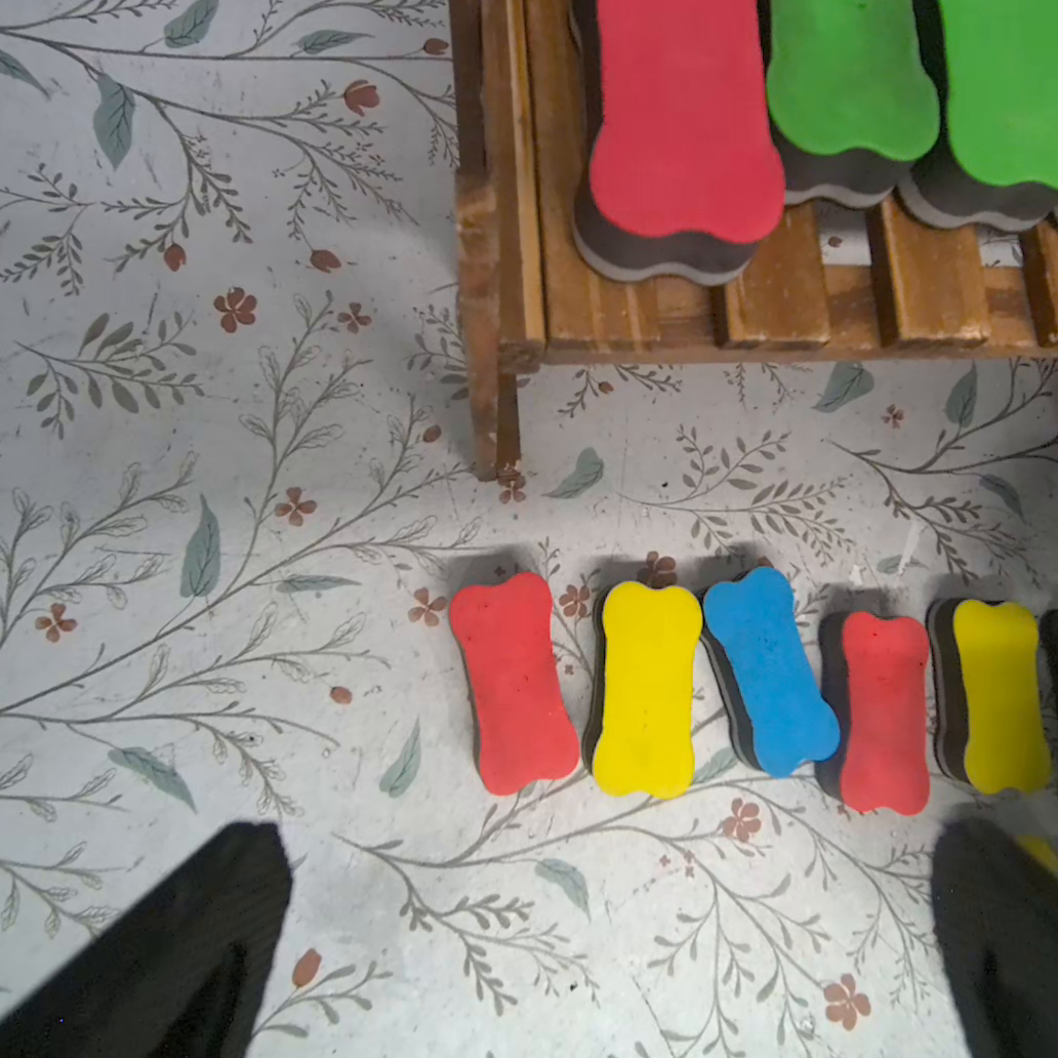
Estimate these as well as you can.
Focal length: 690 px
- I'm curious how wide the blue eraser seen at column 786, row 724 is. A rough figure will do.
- 3cm
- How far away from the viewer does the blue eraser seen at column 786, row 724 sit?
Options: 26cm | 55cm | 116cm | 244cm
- 26cm
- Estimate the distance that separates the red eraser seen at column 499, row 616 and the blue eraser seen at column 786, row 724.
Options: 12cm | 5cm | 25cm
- 12cm
